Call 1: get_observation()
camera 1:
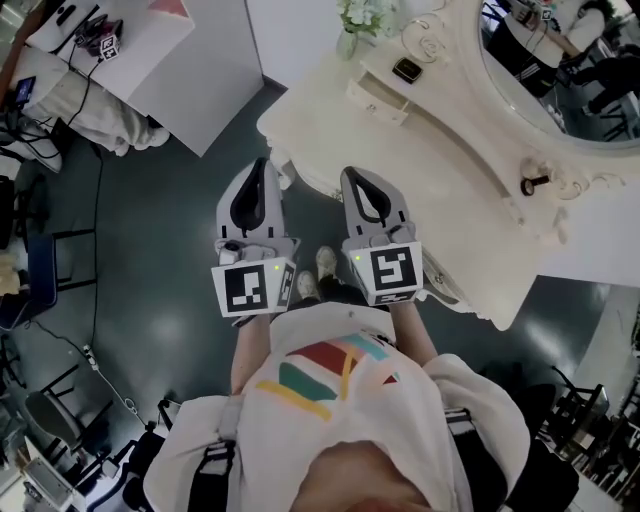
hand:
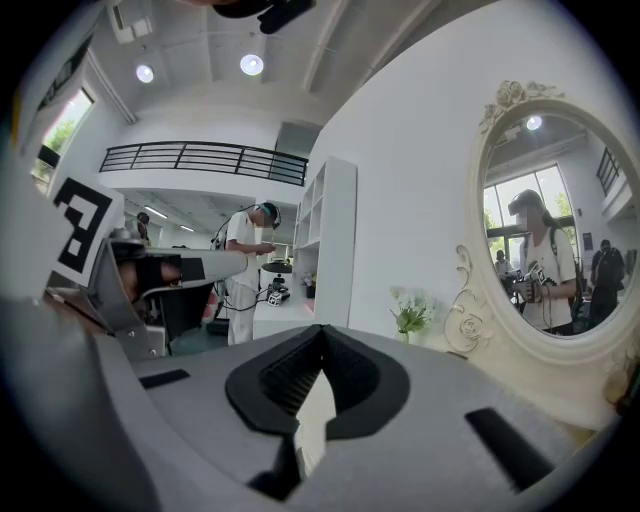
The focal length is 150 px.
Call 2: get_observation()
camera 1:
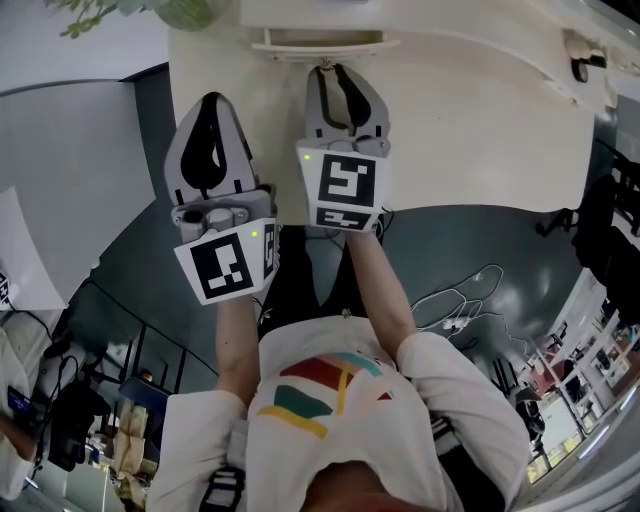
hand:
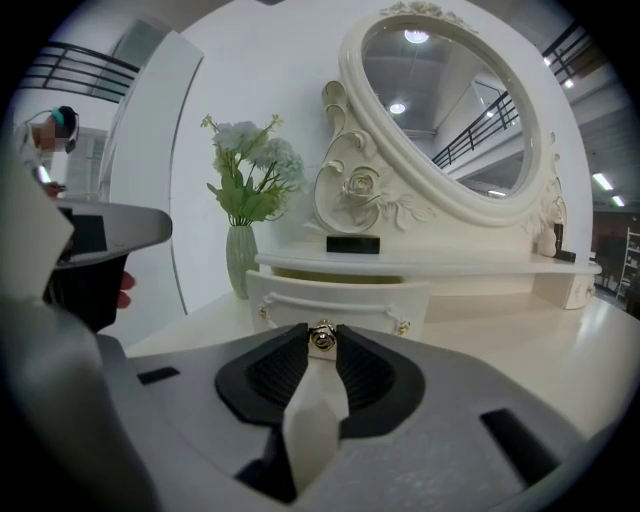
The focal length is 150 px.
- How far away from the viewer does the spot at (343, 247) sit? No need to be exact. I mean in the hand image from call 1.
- 1.0 m
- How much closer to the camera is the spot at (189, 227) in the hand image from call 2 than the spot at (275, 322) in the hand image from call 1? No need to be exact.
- 0.4 m
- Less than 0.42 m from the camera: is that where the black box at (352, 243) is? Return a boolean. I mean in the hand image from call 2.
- true
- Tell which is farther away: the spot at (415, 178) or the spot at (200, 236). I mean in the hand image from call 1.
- the spot at (200, 236)
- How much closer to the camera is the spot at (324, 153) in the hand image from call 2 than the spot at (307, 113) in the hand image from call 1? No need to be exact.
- 3.1 m
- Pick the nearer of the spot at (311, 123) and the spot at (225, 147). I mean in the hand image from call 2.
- the spot at (225, 147)
